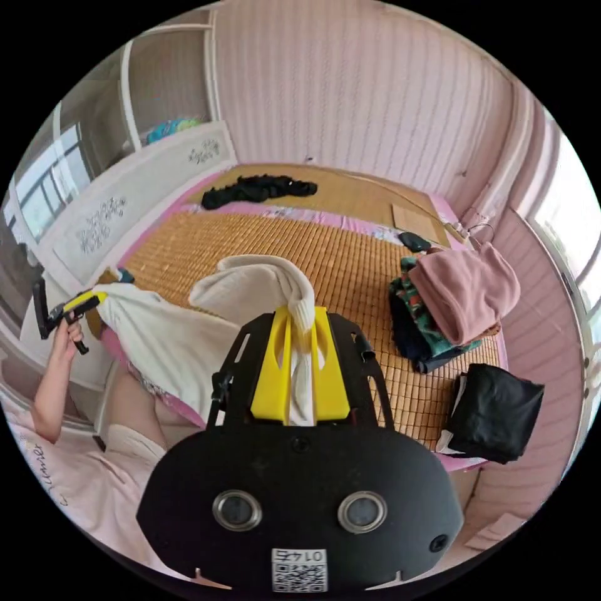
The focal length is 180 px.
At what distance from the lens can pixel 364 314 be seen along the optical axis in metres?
0.688

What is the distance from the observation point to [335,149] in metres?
1.458

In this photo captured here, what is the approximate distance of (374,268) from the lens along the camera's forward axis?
0.824 m

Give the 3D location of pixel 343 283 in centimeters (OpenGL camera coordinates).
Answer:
(19.9, 10.0, -76.7)

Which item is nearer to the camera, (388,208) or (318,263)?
(318,263)

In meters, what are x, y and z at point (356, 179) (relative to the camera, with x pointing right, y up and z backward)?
(0.600, 1.317, -1.491)

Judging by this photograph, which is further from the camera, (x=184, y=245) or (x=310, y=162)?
(x=310, y=162)

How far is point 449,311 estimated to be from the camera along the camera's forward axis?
407mm

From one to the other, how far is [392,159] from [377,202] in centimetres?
82.2

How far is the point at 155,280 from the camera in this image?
2.562ft

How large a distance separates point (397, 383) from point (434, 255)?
46.0 centimetres

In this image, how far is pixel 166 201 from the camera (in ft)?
4.127

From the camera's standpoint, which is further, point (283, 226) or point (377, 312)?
point (283, 226)

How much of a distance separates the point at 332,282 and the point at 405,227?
2.685ft

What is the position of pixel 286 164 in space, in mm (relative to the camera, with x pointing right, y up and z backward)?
(-149, 1695, -1698)

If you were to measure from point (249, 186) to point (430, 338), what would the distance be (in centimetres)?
154.5

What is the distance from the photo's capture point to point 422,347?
0.555 meters

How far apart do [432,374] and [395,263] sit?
59.0 centimetres

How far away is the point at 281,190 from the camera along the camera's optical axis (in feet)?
4.045

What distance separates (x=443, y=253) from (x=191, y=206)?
5.649ft

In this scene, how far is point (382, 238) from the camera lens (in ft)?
3.150

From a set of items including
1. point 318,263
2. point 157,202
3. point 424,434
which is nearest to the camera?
point 424,434

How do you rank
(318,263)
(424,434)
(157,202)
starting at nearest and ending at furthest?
(424,434), (318,263), (157,202)
